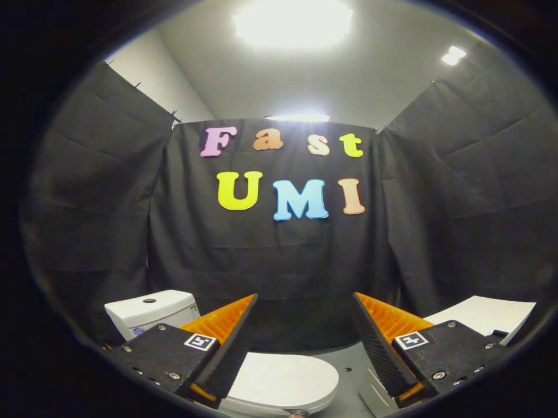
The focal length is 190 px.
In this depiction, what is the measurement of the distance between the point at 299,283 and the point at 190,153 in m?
1.322

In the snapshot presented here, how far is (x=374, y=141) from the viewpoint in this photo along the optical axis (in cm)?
133.7

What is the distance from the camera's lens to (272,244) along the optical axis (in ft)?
3.852

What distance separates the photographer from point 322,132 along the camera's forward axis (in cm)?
135.9

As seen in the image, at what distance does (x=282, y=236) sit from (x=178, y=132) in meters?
1.329

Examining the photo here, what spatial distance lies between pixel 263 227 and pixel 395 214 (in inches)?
34.79

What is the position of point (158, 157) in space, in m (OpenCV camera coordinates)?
(-0.986, -0.462, 1.210)

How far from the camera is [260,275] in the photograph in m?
1.132

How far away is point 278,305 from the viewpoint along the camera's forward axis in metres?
1.089

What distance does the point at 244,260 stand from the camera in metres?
1.153

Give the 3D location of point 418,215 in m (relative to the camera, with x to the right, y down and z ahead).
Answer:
(0.826, 0.040, 0.892)

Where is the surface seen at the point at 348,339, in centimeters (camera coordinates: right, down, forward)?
(48.2, 119.0, 103.4)

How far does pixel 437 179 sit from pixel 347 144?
2.600 feet

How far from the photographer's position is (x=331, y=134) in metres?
1.354

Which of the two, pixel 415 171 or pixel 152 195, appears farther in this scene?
pixel 152 195

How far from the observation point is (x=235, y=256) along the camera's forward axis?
115.7 cm

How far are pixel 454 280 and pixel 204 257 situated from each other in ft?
4.905

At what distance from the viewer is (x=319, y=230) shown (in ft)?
3.916

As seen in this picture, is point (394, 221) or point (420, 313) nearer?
point (420, 313)

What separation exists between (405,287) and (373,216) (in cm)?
61.7
